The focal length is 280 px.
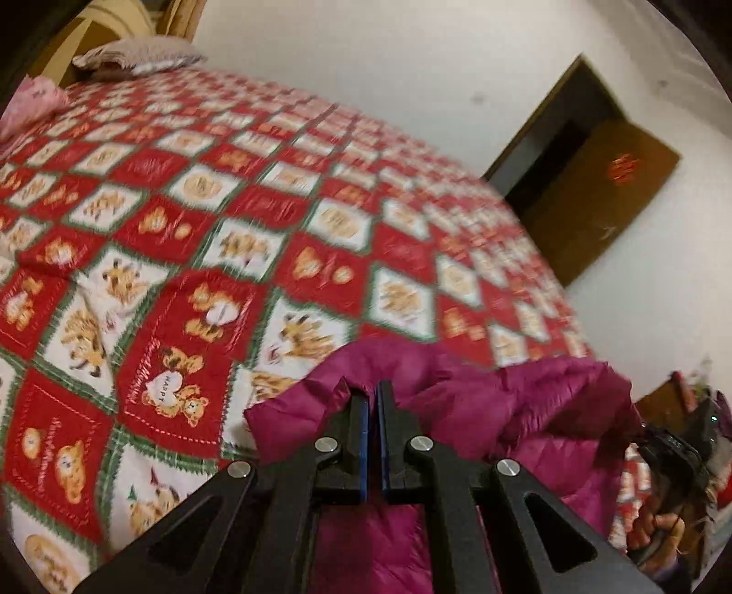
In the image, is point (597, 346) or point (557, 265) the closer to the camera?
point (597, 346)

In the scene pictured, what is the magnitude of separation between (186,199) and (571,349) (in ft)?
2.43

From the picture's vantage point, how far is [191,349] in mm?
176

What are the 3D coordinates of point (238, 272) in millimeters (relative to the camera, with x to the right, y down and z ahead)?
(-118, -39, 235)

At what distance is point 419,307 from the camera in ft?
1.06

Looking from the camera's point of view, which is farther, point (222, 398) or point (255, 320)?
point (255, 320)

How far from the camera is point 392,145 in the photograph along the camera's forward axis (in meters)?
0.74

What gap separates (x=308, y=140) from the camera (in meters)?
0.48

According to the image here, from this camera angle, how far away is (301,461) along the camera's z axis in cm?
7.0

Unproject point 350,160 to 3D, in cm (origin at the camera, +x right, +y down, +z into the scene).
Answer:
(-3.8, -30.8, 50.1)

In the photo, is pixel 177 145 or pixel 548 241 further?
pixel 548 241

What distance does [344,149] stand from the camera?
1.727ft

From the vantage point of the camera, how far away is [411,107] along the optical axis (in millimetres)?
1531

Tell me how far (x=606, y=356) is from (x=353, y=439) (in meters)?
2.17

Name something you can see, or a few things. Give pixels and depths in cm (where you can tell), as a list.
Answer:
- brown door (595,197): 164.8 cm
- puffy magenta jacket (526,411)

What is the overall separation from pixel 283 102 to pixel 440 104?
1.46 m

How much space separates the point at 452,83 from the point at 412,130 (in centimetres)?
48.1

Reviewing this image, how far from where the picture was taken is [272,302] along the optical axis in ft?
0.76
